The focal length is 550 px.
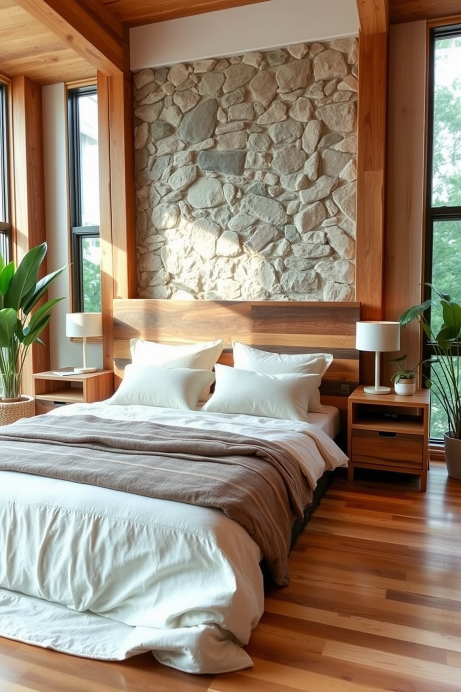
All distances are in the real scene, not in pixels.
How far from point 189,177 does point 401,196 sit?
165 cm

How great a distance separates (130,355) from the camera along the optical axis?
4539 millimetres

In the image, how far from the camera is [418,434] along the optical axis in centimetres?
346

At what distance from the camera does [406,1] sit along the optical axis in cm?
369

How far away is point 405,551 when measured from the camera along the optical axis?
2.71m

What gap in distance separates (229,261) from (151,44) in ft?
6.17

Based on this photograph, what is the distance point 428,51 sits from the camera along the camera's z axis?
391 cm

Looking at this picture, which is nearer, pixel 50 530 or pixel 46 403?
pixel 50 530

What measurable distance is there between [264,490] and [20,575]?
1.05 meters

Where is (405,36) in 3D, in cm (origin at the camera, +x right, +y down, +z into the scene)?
(124, -219, 391)

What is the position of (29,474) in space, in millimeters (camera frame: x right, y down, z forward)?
(-872, 555, 2391)

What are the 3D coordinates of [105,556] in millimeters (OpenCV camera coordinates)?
(-468, 791, 2068)

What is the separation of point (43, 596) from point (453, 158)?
375 centimetres

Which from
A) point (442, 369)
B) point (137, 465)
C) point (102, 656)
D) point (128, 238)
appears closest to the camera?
point (102, 656)

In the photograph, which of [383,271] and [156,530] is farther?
[383,271]

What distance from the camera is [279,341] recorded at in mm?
4094

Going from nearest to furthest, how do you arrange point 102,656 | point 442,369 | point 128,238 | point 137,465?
1. point 102,656
2. point 137,465
3. point 442,369
4. point 128,238

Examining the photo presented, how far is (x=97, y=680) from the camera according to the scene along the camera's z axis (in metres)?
1.82

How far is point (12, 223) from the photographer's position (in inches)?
196

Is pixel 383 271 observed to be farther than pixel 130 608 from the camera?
Yes

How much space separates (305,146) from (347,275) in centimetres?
100

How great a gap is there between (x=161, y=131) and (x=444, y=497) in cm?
347

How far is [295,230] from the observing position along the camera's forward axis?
163 inches
